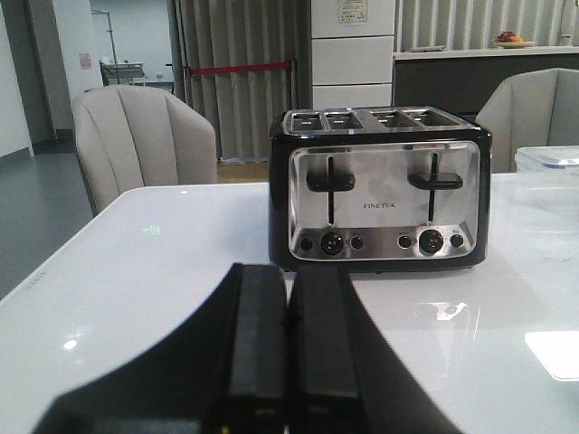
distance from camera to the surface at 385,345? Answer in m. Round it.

The surface at 385,345 sits 0.08m from the camera.

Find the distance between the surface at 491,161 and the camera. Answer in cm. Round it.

The surface at 491,161 has a depth from the camera of 50cm.

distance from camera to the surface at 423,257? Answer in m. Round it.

The depth of the surface at 423,257 is 0.52m.

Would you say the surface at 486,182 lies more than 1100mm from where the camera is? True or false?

False.

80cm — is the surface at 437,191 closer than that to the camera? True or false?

True.

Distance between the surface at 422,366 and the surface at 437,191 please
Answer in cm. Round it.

The Euclidean distance from the surface at 422,366 to the surface at 437,191 measures 20cm.

